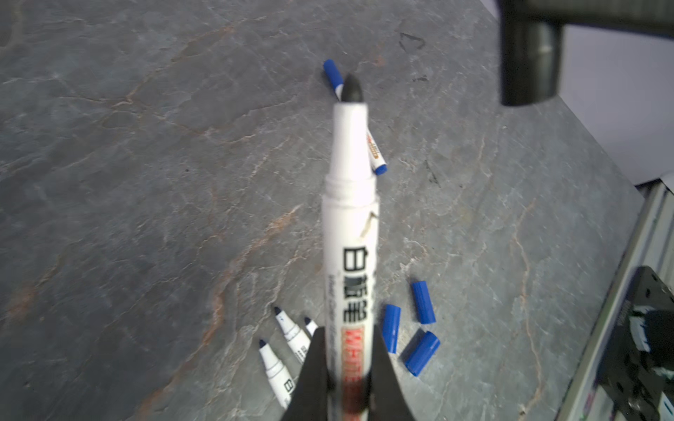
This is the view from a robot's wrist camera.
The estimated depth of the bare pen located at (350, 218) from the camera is 5.0 cm.
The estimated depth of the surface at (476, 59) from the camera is 38.0 cm.
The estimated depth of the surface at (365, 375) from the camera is 6.3 cm.
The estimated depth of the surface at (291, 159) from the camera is 23.1 cm.
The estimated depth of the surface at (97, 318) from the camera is 15.6 cm.
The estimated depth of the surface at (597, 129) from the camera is 41.9 cm.
